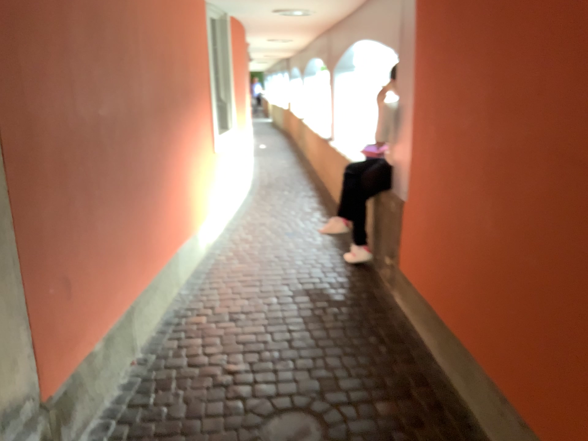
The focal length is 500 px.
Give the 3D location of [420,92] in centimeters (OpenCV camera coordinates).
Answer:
(73, -72, 277)

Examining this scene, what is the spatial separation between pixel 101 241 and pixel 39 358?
585mm

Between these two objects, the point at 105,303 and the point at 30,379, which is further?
the point at 105,303

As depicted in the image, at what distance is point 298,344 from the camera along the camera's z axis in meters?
2.66

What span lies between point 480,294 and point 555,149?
0.76 m

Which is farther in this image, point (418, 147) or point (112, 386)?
point (418, 147)

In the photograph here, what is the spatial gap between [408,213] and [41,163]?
2.07 metres

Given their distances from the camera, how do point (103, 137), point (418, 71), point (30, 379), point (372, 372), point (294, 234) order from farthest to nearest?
1. point (294, 234)
2. point (418, 71)
3. point (372, 372)
4. point (103, 137)
5. point (30, 379)

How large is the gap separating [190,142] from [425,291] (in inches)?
73.8

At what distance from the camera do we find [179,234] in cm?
324

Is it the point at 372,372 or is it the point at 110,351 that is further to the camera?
the point at 372,372

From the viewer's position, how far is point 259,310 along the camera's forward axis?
3078 mm

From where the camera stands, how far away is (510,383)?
181 cm

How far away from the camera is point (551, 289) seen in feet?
5.06

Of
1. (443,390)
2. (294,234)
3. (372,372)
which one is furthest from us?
(294,234)

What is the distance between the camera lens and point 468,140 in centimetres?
212

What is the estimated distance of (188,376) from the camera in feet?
7.84

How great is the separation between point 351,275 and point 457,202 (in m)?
1.46

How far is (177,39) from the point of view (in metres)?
3.09

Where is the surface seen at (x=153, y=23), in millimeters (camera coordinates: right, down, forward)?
(-730, -1068, 2678)

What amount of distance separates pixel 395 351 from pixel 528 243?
112 centimetres

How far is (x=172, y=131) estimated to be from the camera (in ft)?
10.1

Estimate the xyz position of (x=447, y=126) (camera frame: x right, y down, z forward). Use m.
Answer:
(0.75, -0.44, 2.34)
